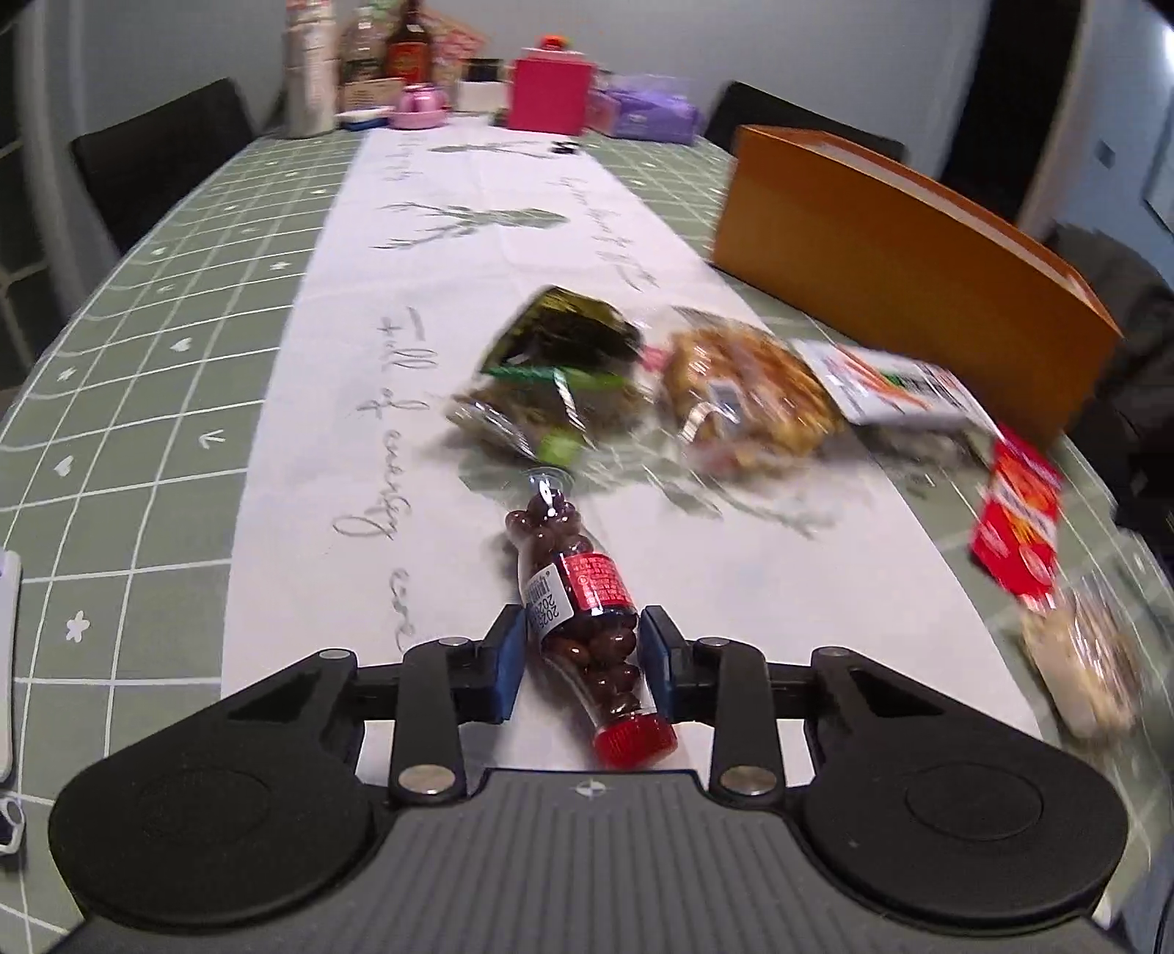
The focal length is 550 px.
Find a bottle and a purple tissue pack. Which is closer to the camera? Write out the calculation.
Bottle: pixel (580, 610), depth ≈ 13.9 cm
Purple tissue pack: pixel (637, 107), depth ≈ 66.9 cm
Compare the depths: 13.9 < 66.9
Closer: bottle
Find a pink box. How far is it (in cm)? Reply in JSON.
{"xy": [552, 87], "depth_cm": 62.7}
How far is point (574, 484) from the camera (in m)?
0.213
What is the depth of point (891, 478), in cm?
24.6
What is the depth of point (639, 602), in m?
0.181
